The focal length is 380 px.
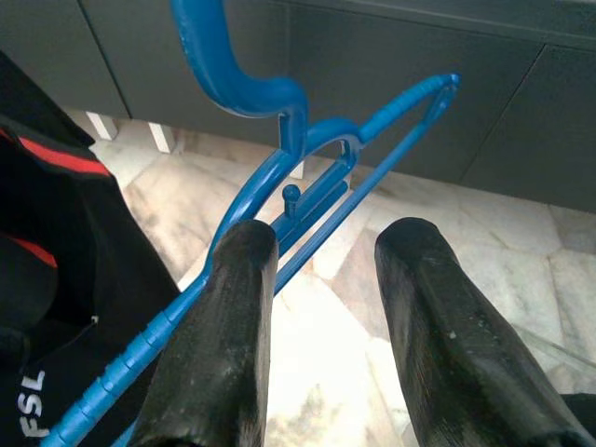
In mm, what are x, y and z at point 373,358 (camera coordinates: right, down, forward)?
(149, 272, 764)

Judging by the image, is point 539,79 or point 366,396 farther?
point 366,396

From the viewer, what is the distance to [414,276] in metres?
0.076

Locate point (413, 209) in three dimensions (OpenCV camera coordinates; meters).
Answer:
(0.282, -0.040, 0.944)

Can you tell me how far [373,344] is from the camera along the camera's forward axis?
781mm

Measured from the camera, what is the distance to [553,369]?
2.546 feet

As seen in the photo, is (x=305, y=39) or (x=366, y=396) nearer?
(x=305, y=39)

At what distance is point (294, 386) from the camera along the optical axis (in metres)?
0.733

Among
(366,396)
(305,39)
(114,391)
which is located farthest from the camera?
(366,396)

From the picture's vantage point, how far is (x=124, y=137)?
103.8cm

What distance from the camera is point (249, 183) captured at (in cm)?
13.6

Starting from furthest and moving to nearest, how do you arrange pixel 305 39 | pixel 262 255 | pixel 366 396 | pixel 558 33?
pixel 366 396 → pixel 305 39 → pixel 558 33 → pixel 262 255

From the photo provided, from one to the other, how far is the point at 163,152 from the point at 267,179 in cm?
97.9

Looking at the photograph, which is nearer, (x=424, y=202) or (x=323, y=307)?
(x=323, y=307)

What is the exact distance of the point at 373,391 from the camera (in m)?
0.733

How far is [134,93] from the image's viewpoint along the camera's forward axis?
793 mm

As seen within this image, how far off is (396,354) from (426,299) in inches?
1.01

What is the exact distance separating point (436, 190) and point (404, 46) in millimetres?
515

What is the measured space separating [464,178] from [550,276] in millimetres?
365

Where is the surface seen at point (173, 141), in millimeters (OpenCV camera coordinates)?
(-353, -235, 1036)

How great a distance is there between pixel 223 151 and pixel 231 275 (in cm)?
100.1

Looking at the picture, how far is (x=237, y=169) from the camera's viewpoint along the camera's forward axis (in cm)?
100.2

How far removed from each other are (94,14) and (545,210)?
3.563 ft
